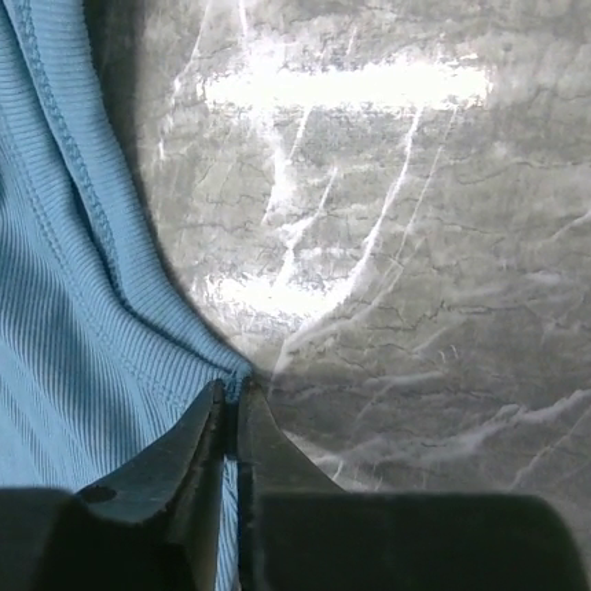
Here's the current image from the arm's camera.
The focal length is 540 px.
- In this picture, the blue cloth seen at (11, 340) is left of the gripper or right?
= left
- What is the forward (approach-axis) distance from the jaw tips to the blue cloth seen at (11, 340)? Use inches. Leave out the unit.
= 1.1
